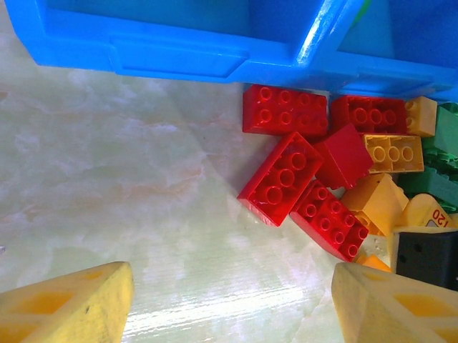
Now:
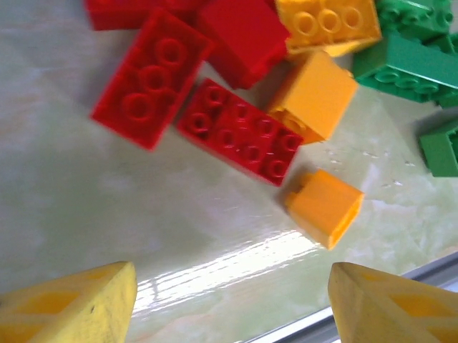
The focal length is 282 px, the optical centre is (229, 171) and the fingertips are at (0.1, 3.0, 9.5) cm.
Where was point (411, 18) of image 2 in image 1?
[444, 160]
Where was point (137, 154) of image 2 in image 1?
[254, 222]
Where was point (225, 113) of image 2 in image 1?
[324, 207]
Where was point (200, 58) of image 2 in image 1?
[315, 168]
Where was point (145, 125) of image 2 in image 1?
[274, 207]
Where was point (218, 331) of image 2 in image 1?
out of view
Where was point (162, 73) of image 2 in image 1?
[290, 174]
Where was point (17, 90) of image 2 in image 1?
[189, 165]
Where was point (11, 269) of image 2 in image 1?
[160, 292]
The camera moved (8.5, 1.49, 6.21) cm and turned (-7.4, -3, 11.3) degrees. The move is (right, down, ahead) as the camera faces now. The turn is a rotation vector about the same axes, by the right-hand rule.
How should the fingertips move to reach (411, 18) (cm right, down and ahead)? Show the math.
Match in image 1: (444, 160)
Lens distortion: small
Without the rotation = (444, 160) rotated by (7.4, 3, -11.3) degrees = (463, 75)
Disparity in y = 75 − 18 = 57 px
Pixels from centre = 75 − 171 = -96 px
Depth = (focal length × move down − pixels from centre × move ahead) ÷ disparity = (282 × 1.49 − (-96) × 6.21) ÷ 57 = (420.18 − (-596.16)) ÷ 57 = 1016.34 ÷ 57 = 17.8 cm
Right of the camera ≈ 11.7 cm
Down from the camera ≈ -9.8 cm
From the fingertips = (right, down, depth) − fingertips = (11.7, -9.8, 17.8) − (0.1, 3.0, 9.5) = (11.6, -12.8, 8.3) cm
Would closing now pinch that exact spot? no
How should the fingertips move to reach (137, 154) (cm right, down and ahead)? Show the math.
Match in image 1: (254, 222)
Lens distortion: small
Without the rotation = (254, 222) rotated by (7.4, 3, -11.3) degrees = (274, 178)
Disparity in x = 274 − 137 = 137 px
Pixels from centre = 274 − 229 = 45 px
Depth = (focal length × move right − pixels from centre × move ahead) ÷ disparity = (282 × 8.5 − 45 × 6.21) ÷ 137 = (2397 − 279.45) ÷ 137 = 2117.55 ÷ 137 = 15.5 cm
Right of the camera = (x − centre x) × depth ÷ focal length = (137 − 229) × 15.5 ÷ 282 = -5.1 cm
Down from the camera = (y − centre y) × depth ÷ focal length = (154 − 171) × 15.5 ÷ 282 = -0.9 cm
From the fingertips = (right, down, depth) − fingertips = (-5.1, -0.9, 15.5) − (0.1, 3.0, 9.5) = (-5.2, -3.9, 6.0) cm
Would closing now pinch that exact spot? no
